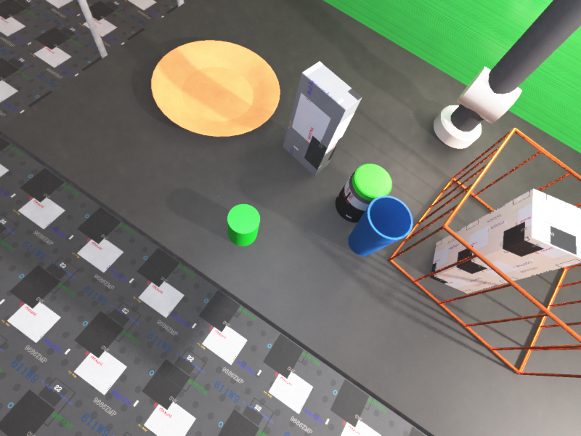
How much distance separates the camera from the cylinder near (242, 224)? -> 19.0 in
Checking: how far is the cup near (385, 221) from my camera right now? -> 20.8 in
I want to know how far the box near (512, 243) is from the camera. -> 15.9 in
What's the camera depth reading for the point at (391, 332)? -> 20.3 in
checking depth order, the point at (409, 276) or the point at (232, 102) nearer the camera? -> the point at (409, 276)
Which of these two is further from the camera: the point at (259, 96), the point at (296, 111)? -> the point at (259, 96)
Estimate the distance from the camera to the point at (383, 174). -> 20.2 in
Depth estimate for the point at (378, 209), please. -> 20.1 in
